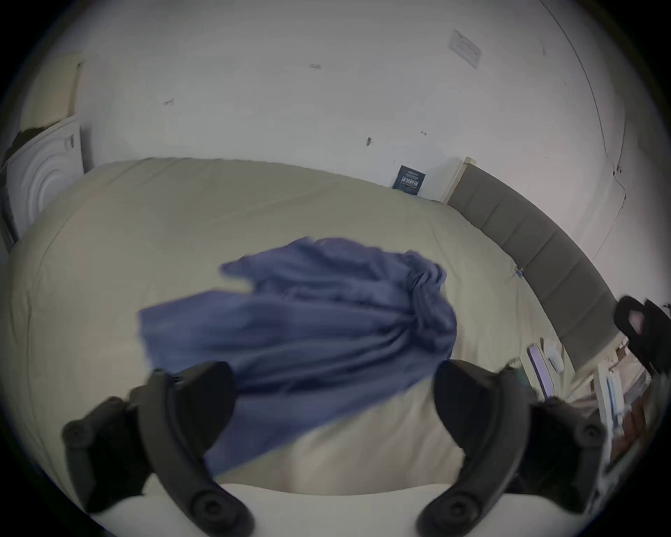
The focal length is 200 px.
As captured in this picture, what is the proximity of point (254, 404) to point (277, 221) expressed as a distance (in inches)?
13.31

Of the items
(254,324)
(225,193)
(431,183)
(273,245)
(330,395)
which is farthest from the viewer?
(431,183)

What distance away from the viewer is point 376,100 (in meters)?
0.676

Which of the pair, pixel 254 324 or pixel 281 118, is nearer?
pixel 254 324

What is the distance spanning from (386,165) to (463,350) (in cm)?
93.2

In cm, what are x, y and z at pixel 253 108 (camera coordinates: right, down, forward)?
(-35.5, -69.3, 62.0)

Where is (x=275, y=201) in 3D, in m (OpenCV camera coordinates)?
(-0.148, -0.168, 0.457)

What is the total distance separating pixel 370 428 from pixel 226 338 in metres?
0.189

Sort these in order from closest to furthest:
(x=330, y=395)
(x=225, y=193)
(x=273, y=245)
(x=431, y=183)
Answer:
1. (x=330, y=395)
2. (x=273, y=245)
3. (x=225, y=193)
4. (x=431, y=183)

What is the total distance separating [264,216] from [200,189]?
0.749ft

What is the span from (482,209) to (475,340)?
2.577ft

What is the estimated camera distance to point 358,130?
775mm

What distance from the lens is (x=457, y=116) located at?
72.5 centimetres

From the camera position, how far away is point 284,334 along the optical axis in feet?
0.694

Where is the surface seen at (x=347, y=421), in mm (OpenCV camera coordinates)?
(13, 163, 173)

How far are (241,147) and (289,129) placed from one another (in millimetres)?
229

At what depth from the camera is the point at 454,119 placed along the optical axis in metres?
0.739

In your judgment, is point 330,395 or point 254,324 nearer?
point 330,395

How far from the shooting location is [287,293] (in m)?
0.255

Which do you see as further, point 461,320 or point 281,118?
point 281,118

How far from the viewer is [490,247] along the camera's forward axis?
0.668 meters

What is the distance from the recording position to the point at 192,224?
31.2 centimetres

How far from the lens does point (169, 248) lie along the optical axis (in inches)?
10.07
